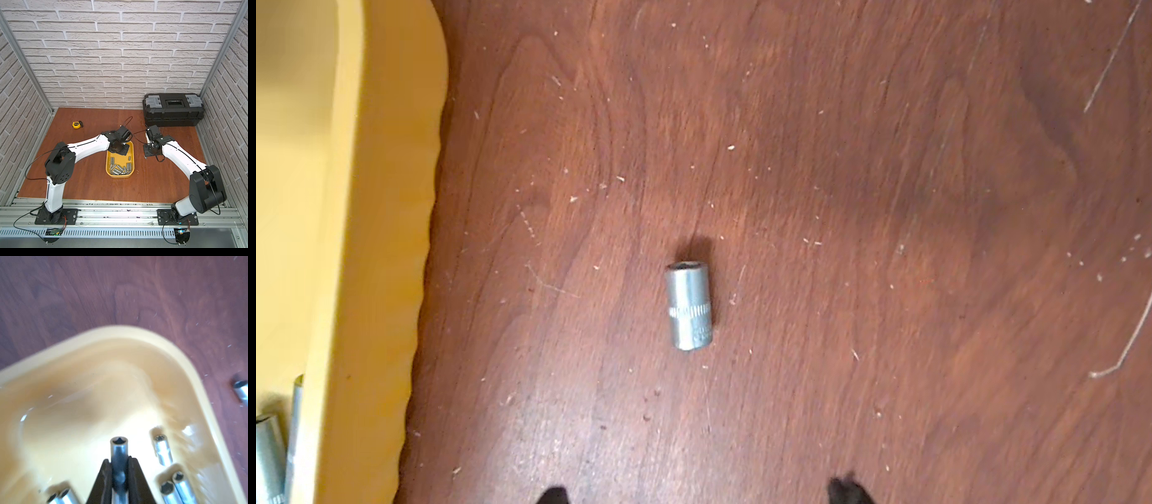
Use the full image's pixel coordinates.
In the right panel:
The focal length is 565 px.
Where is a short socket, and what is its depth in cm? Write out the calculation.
Location: (688, 307)
Endpoints: (685, 262), (693, 350)
Size in pixels = √((693 - 685)² + (350 - 262)²) = 88 px
Physical size ≈ 2.6 cm
Depth = focal length · physical size / size in pixels = 565 · 2.6 / 88 = 16.7 cm
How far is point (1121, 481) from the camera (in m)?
0.183
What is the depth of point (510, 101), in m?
0.188
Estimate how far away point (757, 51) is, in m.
0.182
